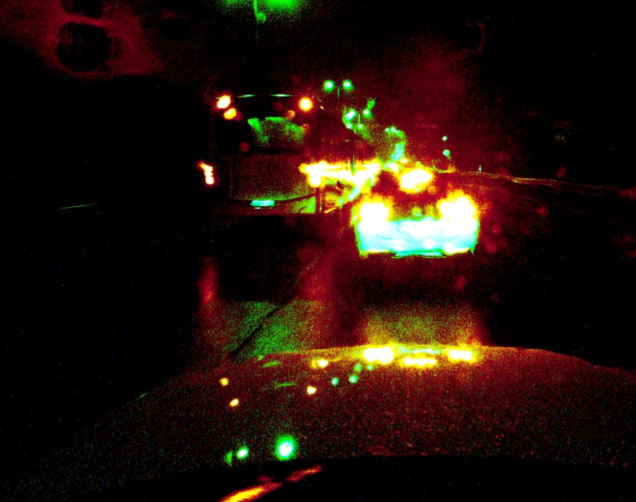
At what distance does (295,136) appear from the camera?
10.6 m

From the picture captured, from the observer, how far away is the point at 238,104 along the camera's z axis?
35.1 ft

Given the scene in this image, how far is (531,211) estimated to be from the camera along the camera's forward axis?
14046 millimetres

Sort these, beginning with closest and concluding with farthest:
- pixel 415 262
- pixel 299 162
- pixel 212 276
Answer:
pixel 415 262, pixel 299 162, pixel 212 276

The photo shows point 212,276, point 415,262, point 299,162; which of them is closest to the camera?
point 415,262

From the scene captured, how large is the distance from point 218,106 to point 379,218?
19.9ft

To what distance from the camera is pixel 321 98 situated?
34.8ft

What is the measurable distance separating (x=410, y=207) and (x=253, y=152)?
5514 mm

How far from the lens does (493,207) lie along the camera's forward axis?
1590cm

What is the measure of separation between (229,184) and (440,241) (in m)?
6.15

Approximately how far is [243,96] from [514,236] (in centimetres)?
666

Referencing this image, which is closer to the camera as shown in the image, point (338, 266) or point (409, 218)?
point (409, 218)

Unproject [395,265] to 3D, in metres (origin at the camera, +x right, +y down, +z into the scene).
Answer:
(1.01, 0.20, 6.36)

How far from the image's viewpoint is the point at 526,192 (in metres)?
21.3

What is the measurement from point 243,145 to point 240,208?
137 centimetres

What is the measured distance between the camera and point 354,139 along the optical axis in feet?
60.1

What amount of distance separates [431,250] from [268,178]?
219 inches

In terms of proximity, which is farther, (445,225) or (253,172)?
(253,172)

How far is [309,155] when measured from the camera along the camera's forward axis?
1066cm

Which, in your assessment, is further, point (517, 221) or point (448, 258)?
point (517, 221)

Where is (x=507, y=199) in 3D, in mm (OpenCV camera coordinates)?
(7455, -1877, 18330)

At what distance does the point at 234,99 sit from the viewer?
35.4ft

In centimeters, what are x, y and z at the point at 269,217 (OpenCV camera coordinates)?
(-107, -74, 1106)
